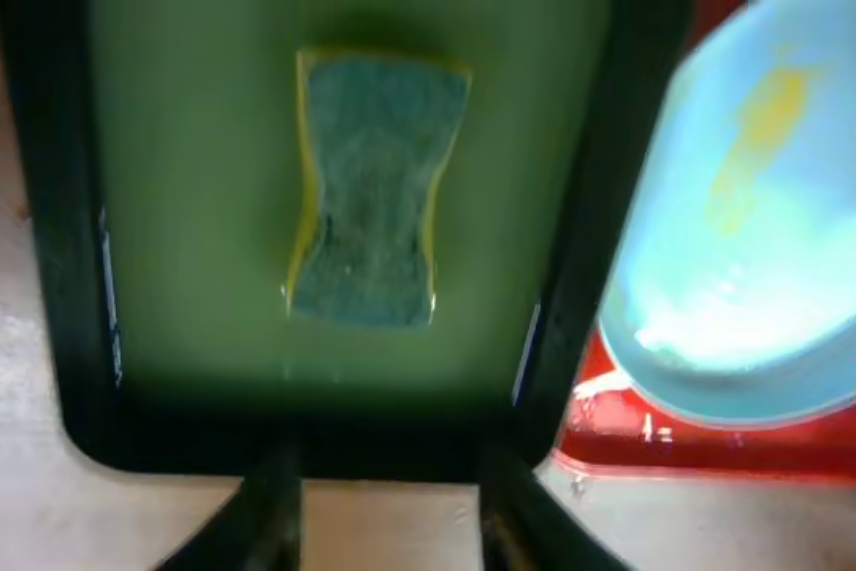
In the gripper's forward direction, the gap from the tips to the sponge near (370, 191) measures 96 mm.
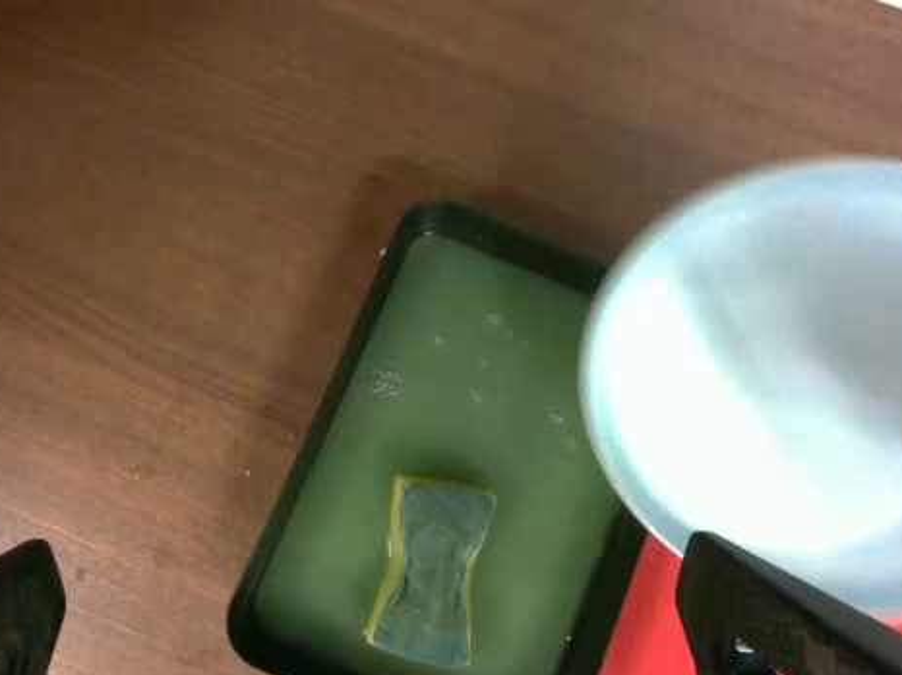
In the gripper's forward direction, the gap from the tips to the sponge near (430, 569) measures 178 mm.
